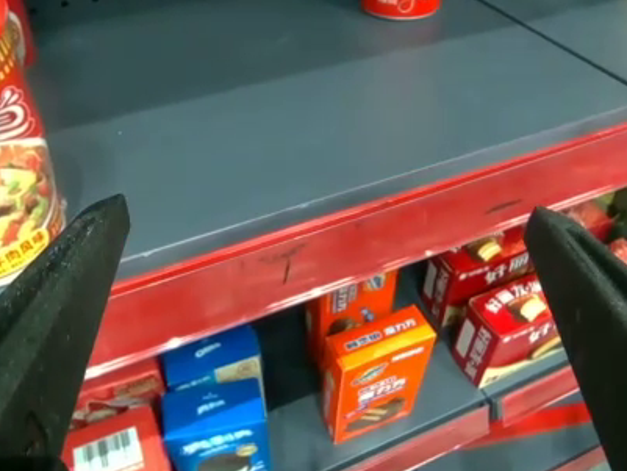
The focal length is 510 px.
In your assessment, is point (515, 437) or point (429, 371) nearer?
point (429, 371)

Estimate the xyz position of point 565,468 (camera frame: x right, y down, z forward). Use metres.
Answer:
(0.480, 0.449, 1.010)

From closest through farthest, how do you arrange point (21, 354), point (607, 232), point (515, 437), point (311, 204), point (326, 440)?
point (21, 354)
point (311, 204)
point (326, 440)
point (607, 232)
point (515, 437)

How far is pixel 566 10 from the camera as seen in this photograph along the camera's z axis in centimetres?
43.3

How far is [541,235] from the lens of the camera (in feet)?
0.404

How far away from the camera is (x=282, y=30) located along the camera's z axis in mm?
404

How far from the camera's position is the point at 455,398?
0.629 meters

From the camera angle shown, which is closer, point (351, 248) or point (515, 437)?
point (351, 248)

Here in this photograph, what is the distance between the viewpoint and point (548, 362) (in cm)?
66.7

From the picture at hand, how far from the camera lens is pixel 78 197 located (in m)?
0.273

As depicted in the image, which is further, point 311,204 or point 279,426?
point 279,426

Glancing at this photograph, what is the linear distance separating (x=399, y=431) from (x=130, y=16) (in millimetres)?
511

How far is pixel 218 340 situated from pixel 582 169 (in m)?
0.362

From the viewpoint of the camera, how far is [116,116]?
1.068 feet

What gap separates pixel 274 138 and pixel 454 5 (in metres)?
0.228

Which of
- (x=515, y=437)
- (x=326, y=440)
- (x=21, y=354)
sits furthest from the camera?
(x=515, y=437)

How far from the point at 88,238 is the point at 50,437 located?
0.039 meters

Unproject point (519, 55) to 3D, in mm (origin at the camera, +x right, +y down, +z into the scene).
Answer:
(147, -129, 383)

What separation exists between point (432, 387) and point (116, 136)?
0.486 m

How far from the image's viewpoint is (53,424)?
0.279 ft

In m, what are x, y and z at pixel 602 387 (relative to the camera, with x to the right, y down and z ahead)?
(0.053, 0.028, 0.098)

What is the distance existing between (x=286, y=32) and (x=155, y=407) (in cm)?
37.2

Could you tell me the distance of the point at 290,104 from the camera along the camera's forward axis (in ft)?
1.100
